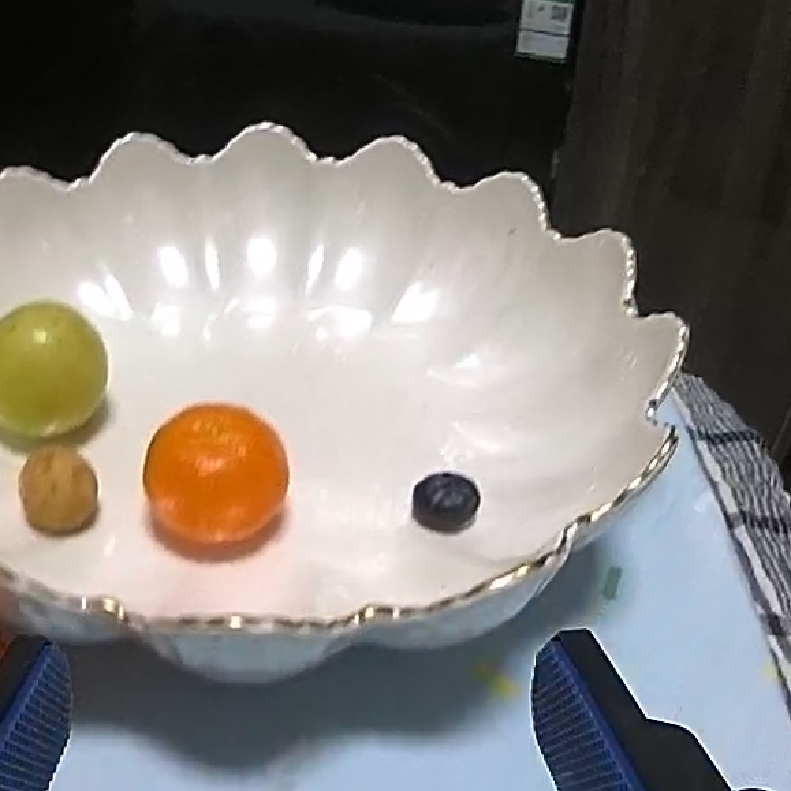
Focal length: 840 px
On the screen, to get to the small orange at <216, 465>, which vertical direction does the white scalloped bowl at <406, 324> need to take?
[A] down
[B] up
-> A
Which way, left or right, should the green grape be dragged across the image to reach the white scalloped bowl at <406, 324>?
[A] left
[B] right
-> B
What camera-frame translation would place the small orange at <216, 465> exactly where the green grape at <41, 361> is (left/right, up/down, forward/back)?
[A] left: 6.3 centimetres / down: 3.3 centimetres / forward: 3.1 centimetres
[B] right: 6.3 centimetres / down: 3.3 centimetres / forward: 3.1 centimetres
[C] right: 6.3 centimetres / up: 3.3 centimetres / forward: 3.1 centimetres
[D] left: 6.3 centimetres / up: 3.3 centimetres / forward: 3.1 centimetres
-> D
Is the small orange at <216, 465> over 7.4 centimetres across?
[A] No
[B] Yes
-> A
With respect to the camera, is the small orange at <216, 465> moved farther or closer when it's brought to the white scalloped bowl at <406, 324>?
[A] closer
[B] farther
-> B
